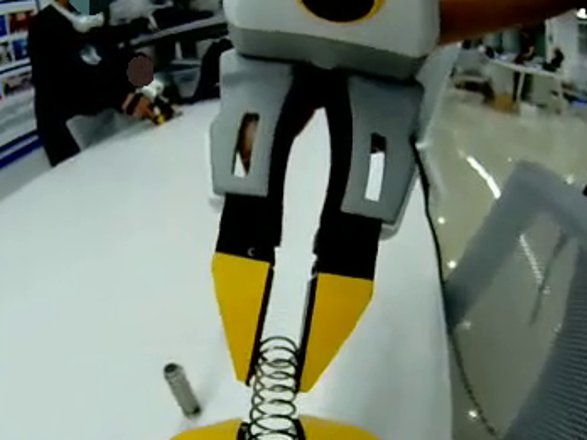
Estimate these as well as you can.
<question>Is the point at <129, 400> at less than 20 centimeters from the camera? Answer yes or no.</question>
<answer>no</answer>
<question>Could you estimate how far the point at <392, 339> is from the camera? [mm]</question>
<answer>306 millimeters</answer>
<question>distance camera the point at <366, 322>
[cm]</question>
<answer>32.8 centimeters</answer>
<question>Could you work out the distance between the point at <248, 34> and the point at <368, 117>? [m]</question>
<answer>0.055 meters</answer>
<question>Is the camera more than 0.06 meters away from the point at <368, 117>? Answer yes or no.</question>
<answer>yes</answer>
